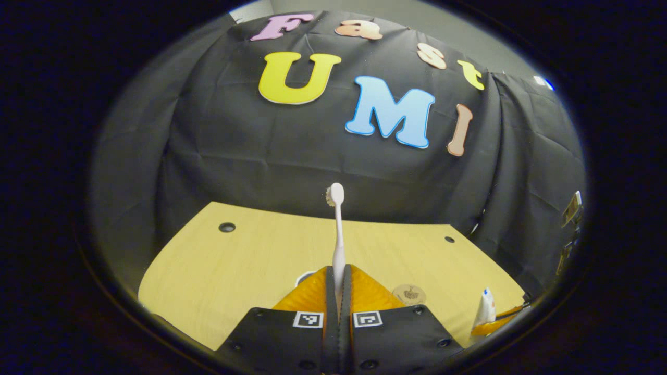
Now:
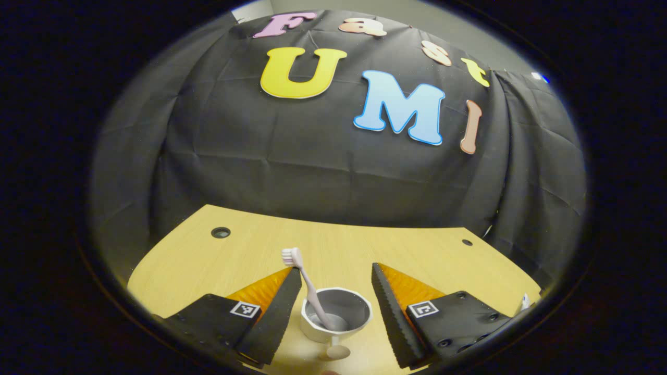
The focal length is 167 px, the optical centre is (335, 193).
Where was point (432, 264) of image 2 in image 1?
[411, 258]
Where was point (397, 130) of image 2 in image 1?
[385, 134]
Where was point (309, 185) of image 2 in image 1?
[304, 184]
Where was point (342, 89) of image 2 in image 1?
[335, 95]
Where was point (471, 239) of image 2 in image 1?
[454, 237]
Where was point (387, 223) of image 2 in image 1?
[376, 219]
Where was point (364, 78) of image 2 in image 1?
[357, 84]
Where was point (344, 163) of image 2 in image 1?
[336, 164]
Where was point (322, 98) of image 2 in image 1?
[317, 103]
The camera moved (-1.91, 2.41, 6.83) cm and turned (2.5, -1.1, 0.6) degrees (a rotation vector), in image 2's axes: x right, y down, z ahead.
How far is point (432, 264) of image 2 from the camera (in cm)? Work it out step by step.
Match in image 1: (411, 258)
Lens distortion: too large to triangulate
Depth by eye ≈ 37.5 cm
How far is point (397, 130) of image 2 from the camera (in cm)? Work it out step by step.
Match in image 1: (385, 134)
Lens distortion: too large to triangulate
Depth by eye ≈ 58.3 cm
